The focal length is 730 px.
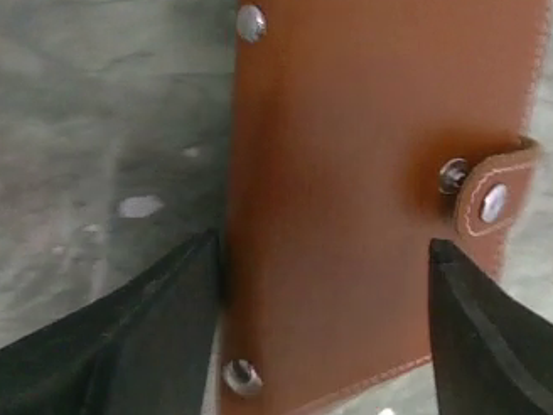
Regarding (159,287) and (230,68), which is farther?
(230,68)

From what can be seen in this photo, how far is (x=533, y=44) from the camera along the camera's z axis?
0.167m

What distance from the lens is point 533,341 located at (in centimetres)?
8.8

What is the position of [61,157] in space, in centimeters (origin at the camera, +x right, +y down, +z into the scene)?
(-4.1, -1.0, 14.6)

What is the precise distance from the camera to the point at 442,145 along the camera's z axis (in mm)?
162

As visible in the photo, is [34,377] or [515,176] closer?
[34,377]

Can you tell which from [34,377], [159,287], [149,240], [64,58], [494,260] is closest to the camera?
[34,377]

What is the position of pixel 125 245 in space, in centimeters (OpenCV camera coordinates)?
(-3.2, 0.8, 16.0)

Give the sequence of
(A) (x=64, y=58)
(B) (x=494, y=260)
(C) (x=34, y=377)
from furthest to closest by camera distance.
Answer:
(B) (x=494, y=260) → (A) (x=64, y=58) → (C) (x=34, y=377)

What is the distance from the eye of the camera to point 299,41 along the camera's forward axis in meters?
0.134

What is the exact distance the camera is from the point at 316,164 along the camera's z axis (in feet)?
0.484

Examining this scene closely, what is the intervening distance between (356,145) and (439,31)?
0.030 m

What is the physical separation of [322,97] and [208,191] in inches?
1.42

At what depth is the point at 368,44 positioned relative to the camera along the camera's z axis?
0.142m

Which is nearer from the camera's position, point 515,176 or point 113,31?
point 113,31

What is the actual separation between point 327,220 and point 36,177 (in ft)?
0.191

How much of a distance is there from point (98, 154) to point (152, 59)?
0.071 feet

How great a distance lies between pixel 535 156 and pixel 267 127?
0.077 metres

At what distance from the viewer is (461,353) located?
0.101 m

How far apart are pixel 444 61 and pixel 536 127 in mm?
55

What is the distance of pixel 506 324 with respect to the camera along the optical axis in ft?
0.311

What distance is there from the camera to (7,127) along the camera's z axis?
0.459 ft

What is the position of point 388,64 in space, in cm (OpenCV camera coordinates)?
(2.3, -2.9, 14.6)
